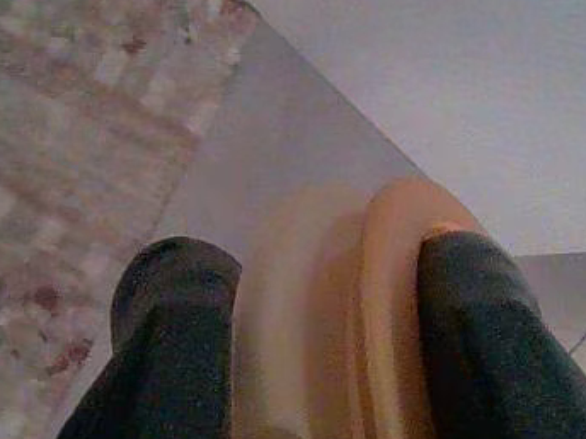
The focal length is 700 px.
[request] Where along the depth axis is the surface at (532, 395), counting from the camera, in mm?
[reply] Roughly 58 millimeters from the viewpoint.
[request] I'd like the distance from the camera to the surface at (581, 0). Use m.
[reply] It's about 0.321 meters away.
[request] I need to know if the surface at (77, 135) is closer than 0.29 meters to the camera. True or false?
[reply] False
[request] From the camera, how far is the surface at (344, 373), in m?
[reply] Maybe 0.068 meters.
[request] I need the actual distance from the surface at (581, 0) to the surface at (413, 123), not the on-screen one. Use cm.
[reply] That's roughly 27.7 centimeters.
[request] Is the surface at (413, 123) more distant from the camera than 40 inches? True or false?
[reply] False
